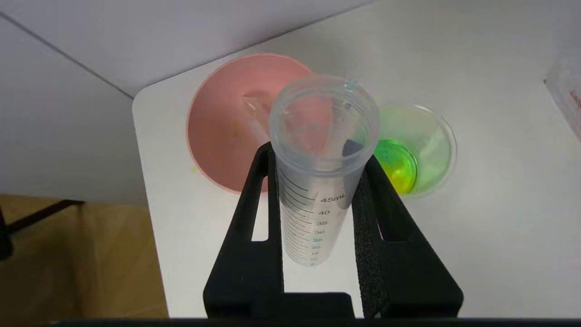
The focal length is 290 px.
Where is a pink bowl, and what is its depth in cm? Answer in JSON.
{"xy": [218, 131], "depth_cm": 34.5}
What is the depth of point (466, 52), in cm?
36.0
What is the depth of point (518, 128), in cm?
33.3
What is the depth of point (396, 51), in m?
0.373
